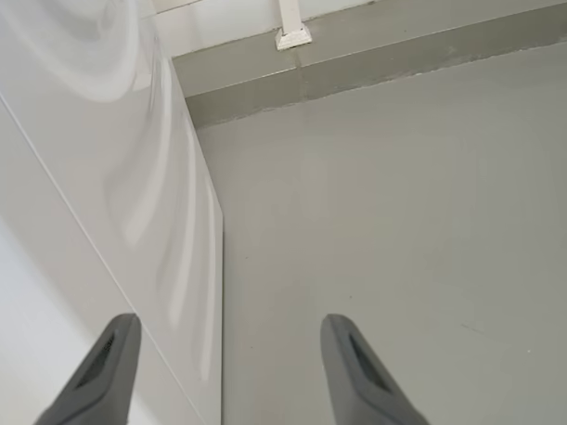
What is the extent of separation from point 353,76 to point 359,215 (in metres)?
0.370

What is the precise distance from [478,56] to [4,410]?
954 mm

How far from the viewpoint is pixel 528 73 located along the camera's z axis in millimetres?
866

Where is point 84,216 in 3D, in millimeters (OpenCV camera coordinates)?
(-113, 2, 246)

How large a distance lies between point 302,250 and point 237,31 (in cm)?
60.4

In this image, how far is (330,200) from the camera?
2.361ft

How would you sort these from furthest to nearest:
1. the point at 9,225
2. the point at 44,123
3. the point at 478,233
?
the point at 478,233 > the point at 44,123 > the point at 9,225

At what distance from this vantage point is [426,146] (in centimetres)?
77.3

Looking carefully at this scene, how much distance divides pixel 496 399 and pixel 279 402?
0.212 metres

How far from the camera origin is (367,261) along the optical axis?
617 mm

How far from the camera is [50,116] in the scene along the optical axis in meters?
0.229

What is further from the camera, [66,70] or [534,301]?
[534,301]

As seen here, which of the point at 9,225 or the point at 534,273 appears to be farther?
the point at 534,273

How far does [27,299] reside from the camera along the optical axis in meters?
0.205

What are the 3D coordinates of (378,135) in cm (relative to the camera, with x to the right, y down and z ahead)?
(15.8, -12.9, 82.3)

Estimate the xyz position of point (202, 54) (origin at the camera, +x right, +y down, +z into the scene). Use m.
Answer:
(-0.188, -0.361, 1.062)

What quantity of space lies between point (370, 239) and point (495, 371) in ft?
0.749

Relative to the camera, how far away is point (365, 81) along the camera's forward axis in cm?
94.3

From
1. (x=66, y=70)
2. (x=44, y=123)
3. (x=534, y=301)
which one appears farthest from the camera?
(x=534, y=301)

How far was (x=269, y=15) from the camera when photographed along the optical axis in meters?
1.017

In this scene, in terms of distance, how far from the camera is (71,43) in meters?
0.275

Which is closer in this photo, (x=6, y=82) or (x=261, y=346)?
(x=6, y=82)

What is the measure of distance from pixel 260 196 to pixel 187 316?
0.371 metres
